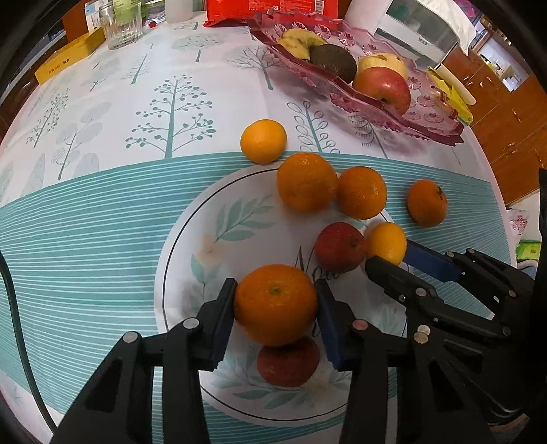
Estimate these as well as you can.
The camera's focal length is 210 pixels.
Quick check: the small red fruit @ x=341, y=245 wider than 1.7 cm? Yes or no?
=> Yes.
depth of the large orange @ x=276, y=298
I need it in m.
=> 0.095 m.
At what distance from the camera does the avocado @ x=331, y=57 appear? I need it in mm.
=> 148 mm.
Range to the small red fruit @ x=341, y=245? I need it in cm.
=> 12.1 cm.
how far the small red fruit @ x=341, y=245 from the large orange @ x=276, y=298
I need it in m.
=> 0.052 m.
